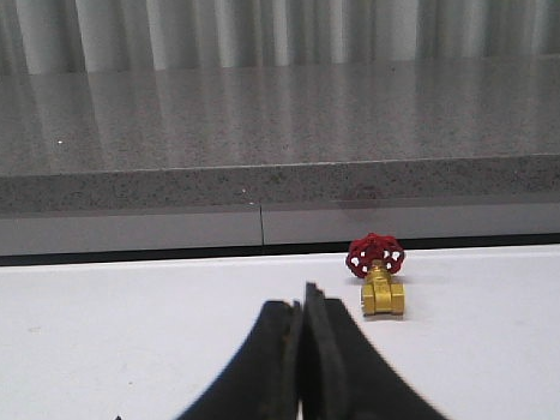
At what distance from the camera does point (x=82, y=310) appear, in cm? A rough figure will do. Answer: Point (x=82, y=310) sits about 53cm away.
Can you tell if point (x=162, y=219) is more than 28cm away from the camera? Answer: yes
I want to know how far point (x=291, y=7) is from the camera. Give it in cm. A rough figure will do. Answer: I'd say 102cm.
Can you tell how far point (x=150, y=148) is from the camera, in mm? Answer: Estimated at 630mm.
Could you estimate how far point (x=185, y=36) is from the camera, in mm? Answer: About 1046mm.
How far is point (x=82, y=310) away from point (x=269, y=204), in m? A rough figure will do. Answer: ~0.20m
